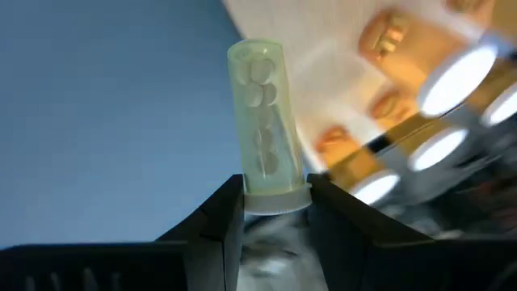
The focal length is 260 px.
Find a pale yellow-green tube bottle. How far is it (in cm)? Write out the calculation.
Position in the image: (277, 194)
Opposite edges: (259, 40), (279, 213)
Size in the image = sqrt((279 - 259)^2 + (213 - 40)^2) = 174 px
Real size: about 6.3 cm
Depth = focal length * real size / size in the image = 260 * 6.3 / 174 = 9.4 cm
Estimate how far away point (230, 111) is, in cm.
23.9
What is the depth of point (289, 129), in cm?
9.5
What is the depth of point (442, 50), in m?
0.143
